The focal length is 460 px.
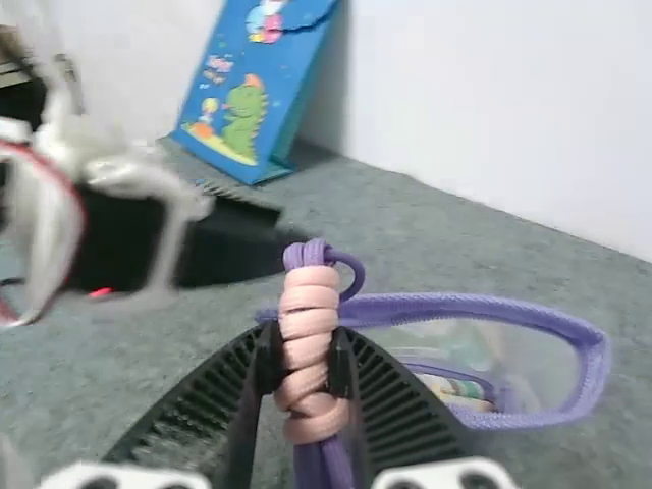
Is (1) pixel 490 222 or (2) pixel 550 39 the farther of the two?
(1) pixel 490 222

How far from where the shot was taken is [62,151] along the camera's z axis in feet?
0.45

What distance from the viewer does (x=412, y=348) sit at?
0.37m

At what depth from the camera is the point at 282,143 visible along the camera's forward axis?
1.934 feet

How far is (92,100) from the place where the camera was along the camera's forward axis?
116.1cm

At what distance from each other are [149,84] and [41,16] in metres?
0.46

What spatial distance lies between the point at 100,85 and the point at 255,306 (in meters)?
0.93

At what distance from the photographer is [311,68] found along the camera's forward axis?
0.56 metres

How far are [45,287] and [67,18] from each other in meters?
1.18

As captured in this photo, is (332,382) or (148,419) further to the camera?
(332,382)

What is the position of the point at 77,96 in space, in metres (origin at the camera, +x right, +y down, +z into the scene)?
(-0.671, -0.387, 1.199)

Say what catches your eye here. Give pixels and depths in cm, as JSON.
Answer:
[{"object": "pouch", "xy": [479, 346], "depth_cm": 37.8}, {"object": "blue book", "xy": [254, 83], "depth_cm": 60.3}]

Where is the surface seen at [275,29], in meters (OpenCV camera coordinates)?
(-0.077, -0.275, 0.587)

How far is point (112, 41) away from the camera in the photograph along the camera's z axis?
37.96 inches

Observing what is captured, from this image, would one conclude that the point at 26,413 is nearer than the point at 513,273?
Yes

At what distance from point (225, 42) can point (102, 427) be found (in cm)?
51.2

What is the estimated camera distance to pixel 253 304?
0.42m

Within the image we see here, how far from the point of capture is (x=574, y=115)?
0.46 meters
